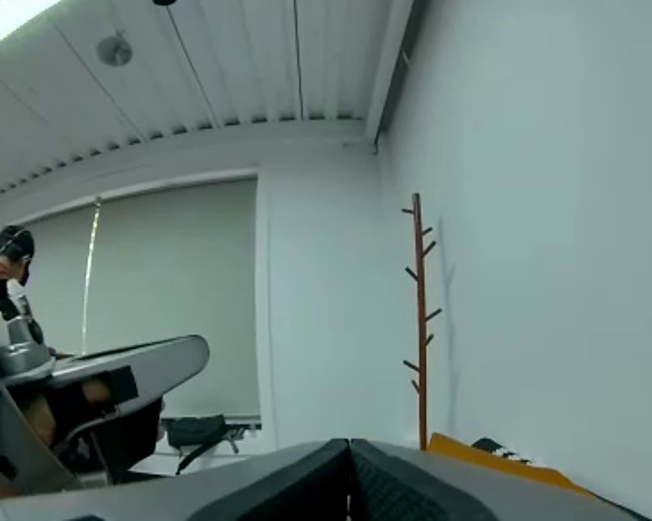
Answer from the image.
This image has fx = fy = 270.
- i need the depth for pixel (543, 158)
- The depth is 61.0 cm.
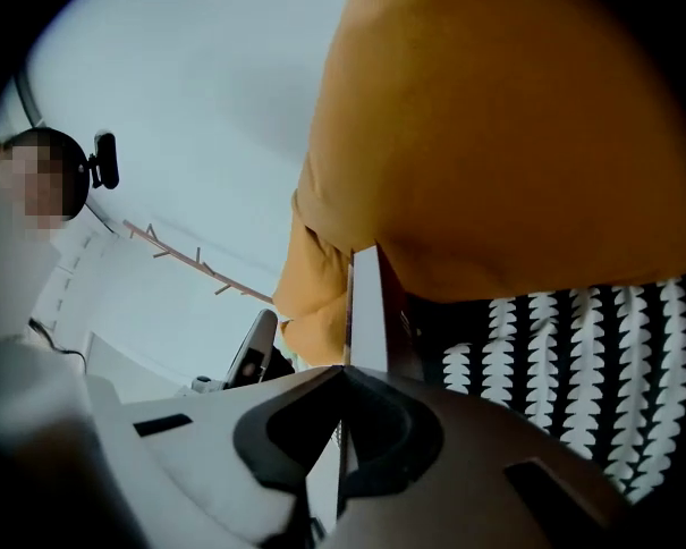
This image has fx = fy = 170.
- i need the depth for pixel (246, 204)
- The depth is 56.4 cm.
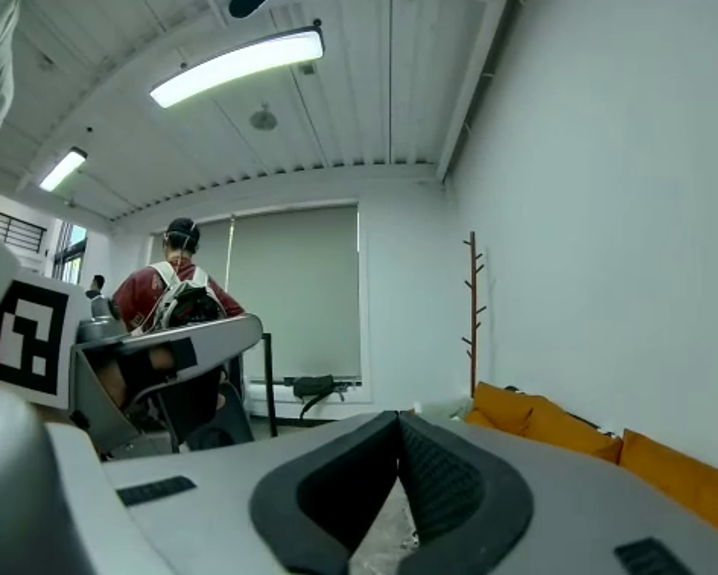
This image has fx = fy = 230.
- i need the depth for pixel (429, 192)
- The depth is 247.5 cm.
